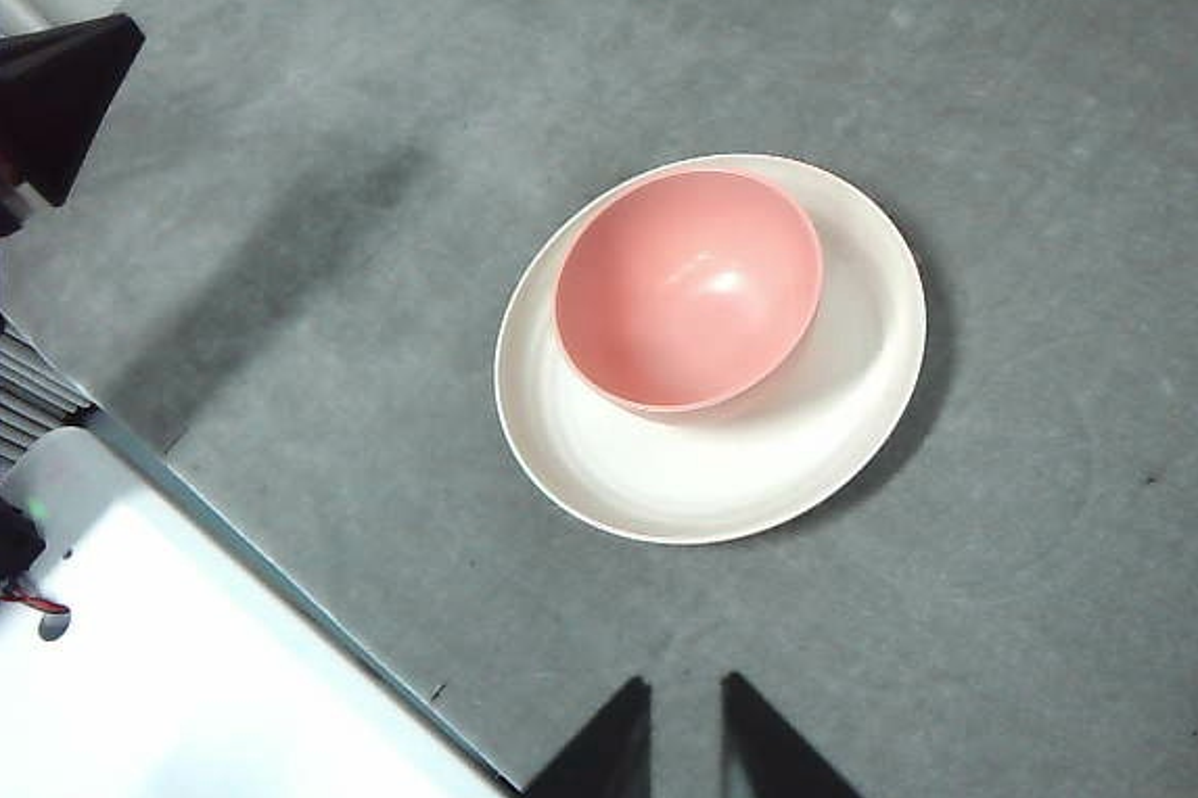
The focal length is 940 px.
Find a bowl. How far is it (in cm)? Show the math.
Position in the image: (690, 285)
Edge pixels: (592, 384), (784, 192)
Size in the image = √((784 − 592)² + (384 − 192)²) = 272 px
Physical size ≈ 12.0 cm
Depth = focal length × physical size ÷ size in the image = 940 × 12.0 ÷ 272 = 41.5 cm
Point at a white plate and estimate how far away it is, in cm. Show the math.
Position in the image: (728, 473)
Edge pixels: (504, 431), (913, 268)
Size in the image = √((913 − 504)² + (431 − 268)²) = 440 px
Physical size ≈ 20.5 cm
Depth = focal length × physical size ÷ size in the image = 940 × 20.5 ÷ 440 = 43.8 cm
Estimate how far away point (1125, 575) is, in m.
0.371
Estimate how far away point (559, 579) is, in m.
0.433
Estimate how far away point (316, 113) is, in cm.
59.1
